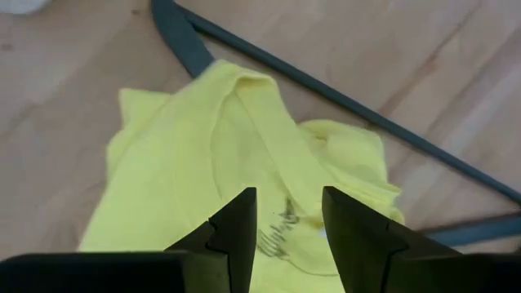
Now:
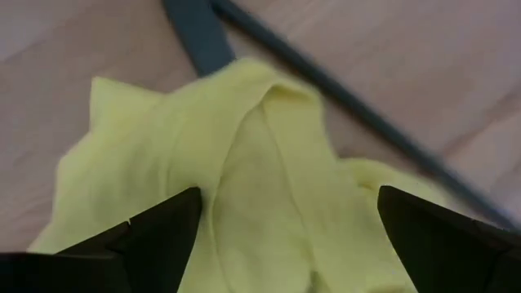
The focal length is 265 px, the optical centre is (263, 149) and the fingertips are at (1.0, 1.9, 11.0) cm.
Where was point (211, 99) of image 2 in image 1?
[201, 92]
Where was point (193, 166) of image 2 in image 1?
[193, 142]
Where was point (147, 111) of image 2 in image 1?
[158, 108]
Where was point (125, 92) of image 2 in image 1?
[142, 96]
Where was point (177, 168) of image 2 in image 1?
[185, 143]
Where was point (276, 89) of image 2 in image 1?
[243, 79]
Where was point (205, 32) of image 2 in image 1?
[190, 45]
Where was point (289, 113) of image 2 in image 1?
[255, 93]
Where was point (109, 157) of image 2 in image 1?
[138, 142]
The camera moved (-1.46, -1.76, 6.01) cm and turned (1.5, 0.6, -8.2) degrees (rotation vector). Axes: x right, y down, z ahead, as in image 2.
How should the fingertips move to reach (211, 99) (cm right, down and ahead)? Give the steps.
In image 1: (201, 92)
Lens distortion: small
Corrected for the turn = (201, 92) rotated by (-1.5, -0.6, 8.2) degrees = (207, 91)
Shift in y = 91 − 99 = -8 px, too small to triangulate
Depth ≈ 12.4 cm
Right of the camera = (x − centre x) × depth ÷ focal length = (211 − 263) × 12.4 ÷ 265 = -2.4 cm
Down from the camera = (y − centre y) × depth ÷ focal length = (99 − 149) × 12.4 ÷ 265 = -2.3 cm
From the fingertips = (right, down, depth) − fingertips = (-2.4, -2.3, 12.4) − (1.0, 1.9, 11.0) = (-3.4, -4.2, 1.4) cm
Would closing now pinch that exact spot? no
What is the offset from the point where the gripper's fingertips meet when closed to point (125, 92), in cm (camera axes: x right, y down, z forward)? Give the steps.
In image 1: (142, 96)
Lens distortion: small
Corrected for the turn = (142, 96) rotated by (-1.5, -0.6, 8.2) degrees = (148, 86)
Shift in x = 148 − 125 = 23 px
Pixels from centre = 148 − 263 = -115 px
Depth = (focal length × move right − pixels from centre × move ahead) ÷ shift = (265 × (-1.46) − (-115) × 6.01) ÷ 23 = (-386.9 − (-691.15)) ÷ 23 = 304.25 ÷ 23 = 13.2 cm
Right of the camera = (x − centre x) × depth ÷ focal length = (125 − 263) × 13.2 ÷ 265 = -6.9 cm
Down from the camera = (y − centre y) × depth ÷ focal length = (92 − 149) × 13.2 ÷ 265 = -2.8 cm
From the fingertips = (right, down, depth) − fingertips = (-6.9, -2.8, 13.2) − (1.0, 1.9, 11.0) = (-7.9, -4.7, 2.2) cm
Would closing now pinch that exact spot? no
